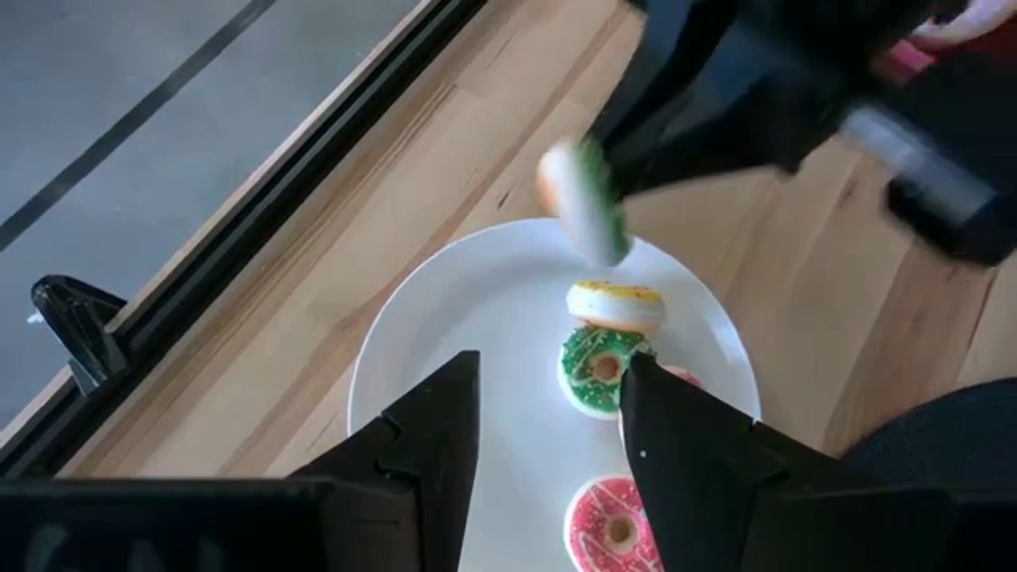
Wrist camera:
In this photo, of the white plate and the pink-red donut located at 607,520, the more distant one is the white plate.
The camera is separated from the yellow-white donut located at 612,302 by 260mm.
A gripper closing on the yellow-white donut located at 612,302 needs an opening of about 22mm.
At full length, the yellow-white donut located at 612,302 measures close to 51mm.
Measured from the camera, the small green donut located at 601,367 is 268mm away.
